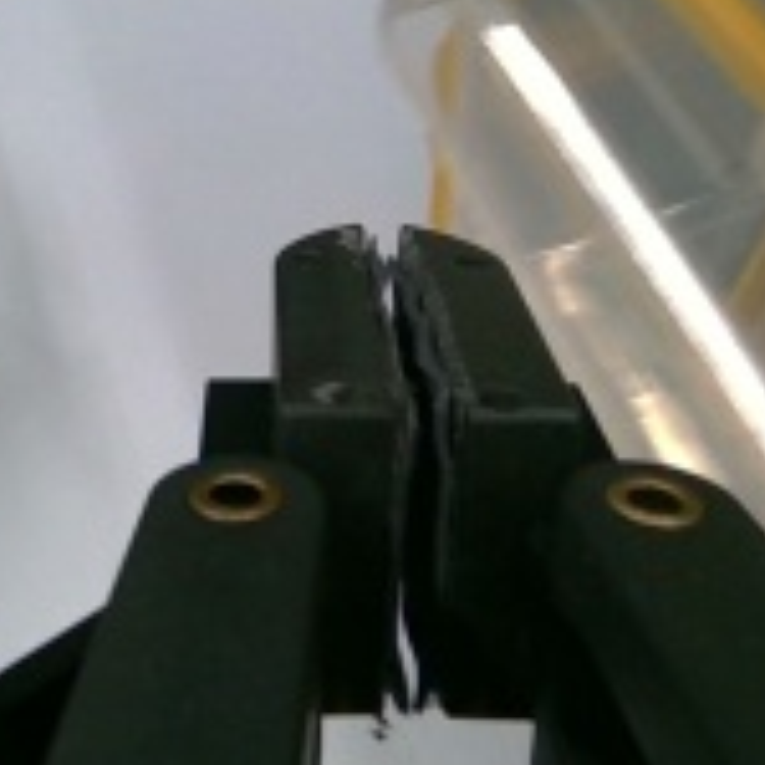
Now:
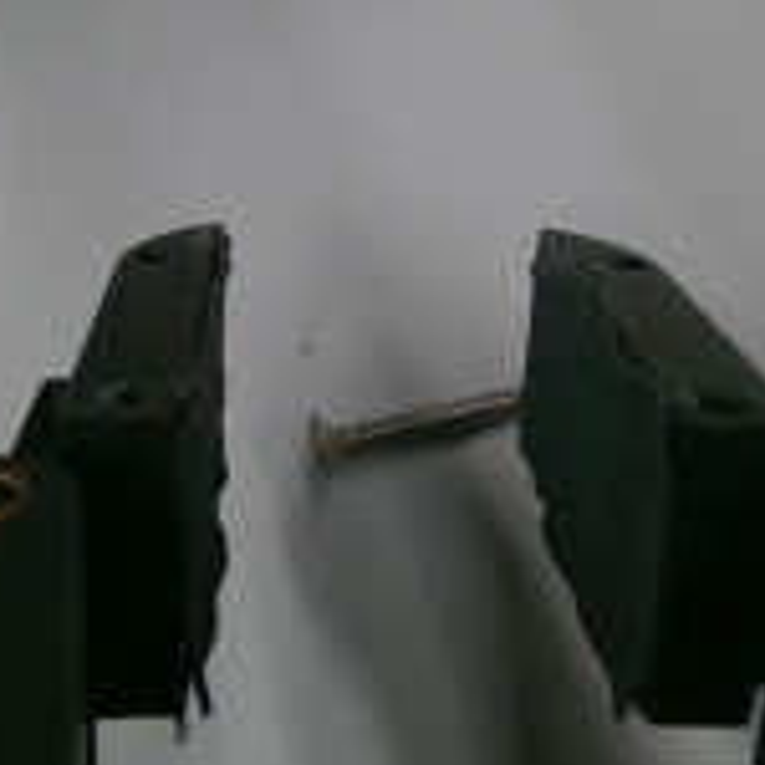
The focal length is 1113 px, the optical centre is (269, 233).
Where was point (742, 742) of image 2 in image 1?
on the gripper
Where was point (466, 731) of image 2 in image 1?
out of view
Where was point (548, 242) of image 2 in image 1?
on the gripper
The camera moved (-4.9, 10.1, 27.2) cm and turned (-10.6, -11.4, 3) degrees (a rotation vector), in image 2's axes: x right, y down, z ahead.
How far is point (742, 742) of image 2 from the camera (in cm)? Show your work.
In image 1: it moves with the camera, so can't triangulate
Estimated depth: about 10.0 cm
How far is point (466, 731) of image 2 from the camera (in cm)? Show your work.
In image 1: out of view, so can't triangulate
Estimated depth: about 10.6 cm
